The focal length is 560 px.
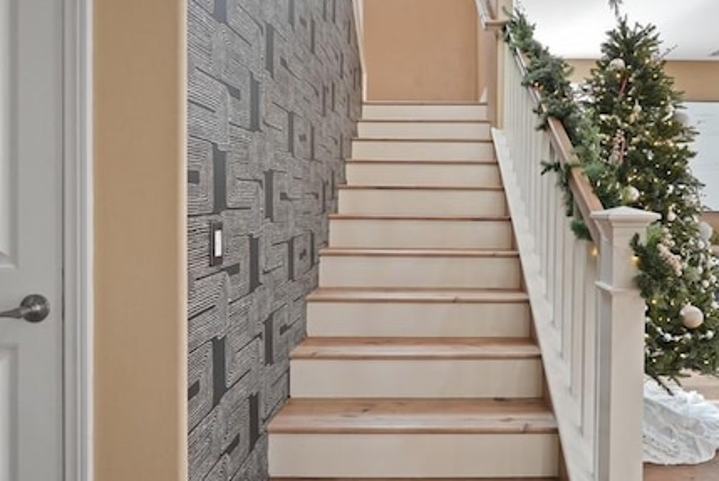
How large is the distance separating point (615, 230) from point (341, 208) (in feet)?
6.33

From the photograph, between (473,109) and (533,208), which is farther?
(473,109)

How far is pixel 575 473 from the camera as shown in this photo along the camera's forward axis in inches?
67.9

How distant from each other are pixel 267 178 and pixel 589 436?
138cm

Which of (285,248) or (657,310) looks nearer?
(285,248)

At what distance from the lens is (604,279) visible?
5.12 ft

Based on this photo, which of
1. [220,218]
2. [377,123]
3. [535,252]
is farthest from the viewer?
[377,123]

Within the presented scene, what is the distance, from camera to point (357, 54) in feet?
13.2

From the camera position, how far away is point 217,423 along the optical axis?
5.16 feet

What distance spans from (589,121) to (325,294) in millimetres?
1356

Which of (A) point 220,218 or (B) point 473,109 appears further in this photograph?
(B) point 473,109

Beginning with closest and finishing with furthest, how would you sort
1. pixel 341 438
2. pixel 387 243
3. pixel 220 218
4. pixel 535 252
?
1. pixel 220 218
2. pixel 341 438
3. pixel 535 252
4. pixel 387 243

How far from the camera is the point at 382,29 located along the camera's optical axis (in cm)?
555

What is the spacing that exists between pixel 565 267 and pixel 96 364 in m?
1.50

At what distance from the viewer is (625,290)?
1485 mm

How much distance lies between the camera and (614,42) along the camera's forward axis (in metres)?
2.84

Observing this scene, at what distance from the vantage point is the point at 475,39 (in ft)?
17.7

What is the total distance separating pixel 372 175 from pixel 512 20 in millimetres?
1236

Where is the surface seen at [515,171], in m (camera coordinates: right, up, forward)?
(0.87, 0.39, 3.03)

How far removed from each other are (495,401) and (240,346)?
40.1 inches

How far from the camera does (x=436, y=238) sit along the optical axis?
2953 mm

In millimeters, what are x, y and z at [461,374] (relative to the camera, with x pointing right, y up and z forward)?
(408, -525, 2193)

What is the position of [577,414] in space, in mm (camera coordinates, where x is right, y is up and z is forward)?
(752, -599, 1878)
